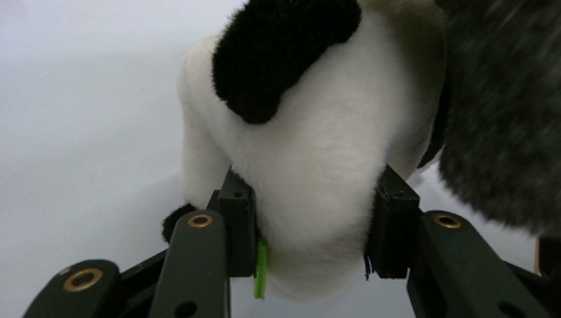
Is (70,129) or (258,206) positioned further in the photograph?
(70,129)

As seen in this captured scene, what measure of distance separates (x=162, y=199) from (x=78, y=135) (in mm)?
64

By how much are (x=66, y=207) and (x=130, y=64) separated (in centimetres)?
12.8

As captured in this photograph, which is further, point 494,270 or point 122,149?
point 122,149

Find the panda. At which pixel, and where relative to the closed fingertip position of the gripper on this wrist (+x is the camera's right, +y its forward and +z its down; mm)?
[311, 145], offset (-1, -34, -11)

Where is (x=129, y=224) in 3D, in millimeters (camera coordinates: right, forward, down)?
(-82, 154, 35)

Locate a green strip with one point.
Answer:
[261, 269]

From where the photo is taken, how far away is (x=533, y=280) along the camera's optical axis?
0.063 m

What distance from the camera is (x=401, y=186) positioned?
0.080m

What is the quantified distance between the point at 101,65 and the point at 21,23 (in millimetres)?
59

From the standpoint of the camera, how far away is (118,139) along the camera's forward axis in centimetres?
18.2

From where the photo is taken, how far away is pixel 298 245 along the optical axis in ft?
0.280

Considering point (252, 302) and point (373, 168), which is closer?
point (373, 168)

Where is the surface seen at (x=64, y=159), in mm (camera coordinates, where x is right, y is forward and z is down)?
(-122, 160, 0)

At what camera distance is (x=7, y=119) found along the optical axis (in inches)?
6.30

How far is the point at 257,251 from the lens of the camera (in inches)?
3.57

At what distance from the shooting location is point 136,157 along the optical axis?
18.1 cm

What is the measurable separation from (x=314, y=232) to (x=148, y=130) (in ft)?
0.514

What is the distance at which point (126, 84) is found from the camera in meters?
0.212
